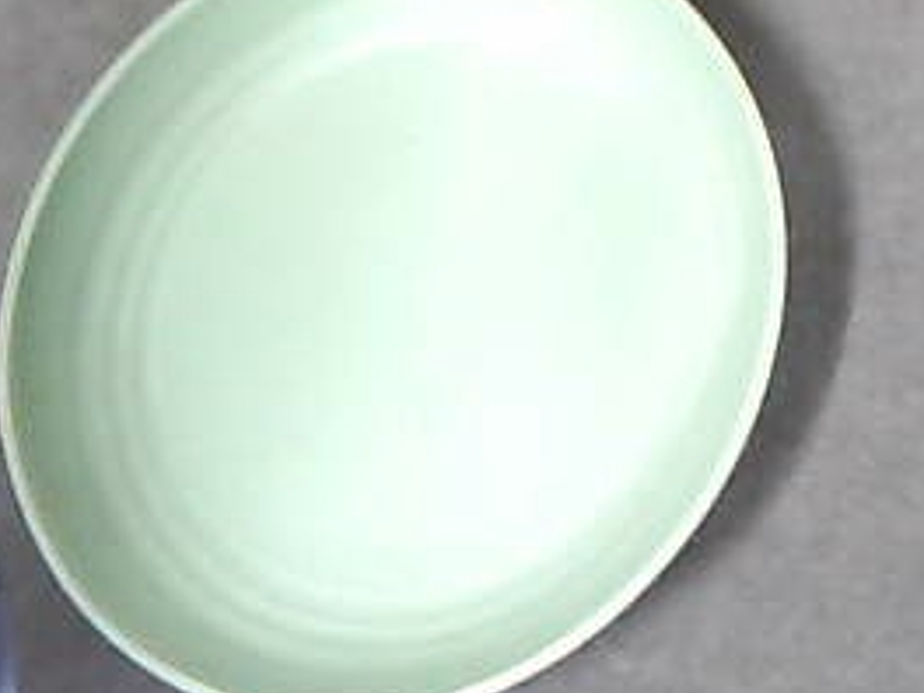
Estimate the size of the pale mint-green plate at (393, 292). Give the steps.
Physical size ~ 19.9 cm
Edges: (88, 616), (694, 10)
Size in the image = sqrt((694 - 88)**2 + (616 - 10)**2) = 857 px
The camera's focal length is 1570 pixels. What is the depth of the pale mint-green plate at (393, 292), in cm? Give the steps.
Depth = focal length * physical size / size in the image = 1570 * 19.9 / 857 = 36.5 cm
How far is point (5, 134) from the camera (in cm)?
44.6
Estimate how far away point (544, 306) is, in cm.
37.9
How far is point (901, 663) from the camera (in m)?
0.333
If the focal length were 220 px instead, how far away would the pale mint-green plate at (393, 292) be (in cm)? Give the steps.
Depth = focal length * physical size / size in the image = 220 * 19.9 / 857 = 5.1 cm
